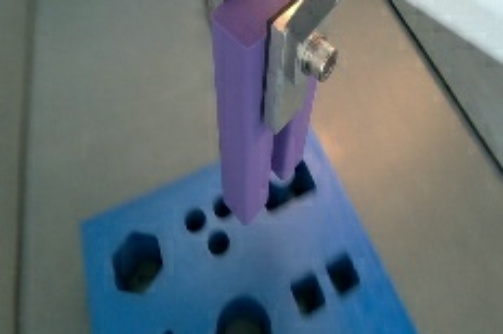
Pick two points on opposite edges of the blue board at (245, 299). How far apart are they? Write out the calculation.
Real size ~ 23.6 cm
Opposite edges: (91, 318), (388, 283)
Size in pixels = sqrt((388 - 91)**2 + (318 - 283)**2) = 299 px
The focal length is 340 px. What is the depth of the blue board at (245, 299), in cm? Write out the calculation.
Depth = focal length * real size / size in pixels = 340 * 23.6 / 299 = 26.8 cm
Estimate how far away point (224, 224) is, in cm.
29.6
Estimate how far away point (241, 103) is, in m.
0.13
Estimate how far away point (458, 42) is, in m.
0.43
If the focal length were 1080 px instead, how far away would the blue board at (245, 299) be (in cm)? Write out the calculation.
Depth = focal length * real size / size in pixels = 1080 * 23.6 / 299 = 85.2 cm
